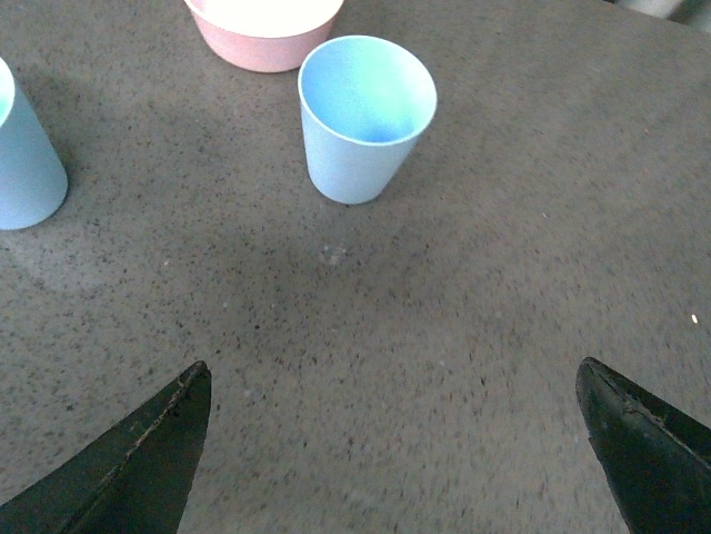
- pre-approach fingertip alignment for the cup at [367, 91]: Left by 0.2 cm and up by 2.9 cm
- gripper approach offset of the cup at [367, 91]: 22.2 cm
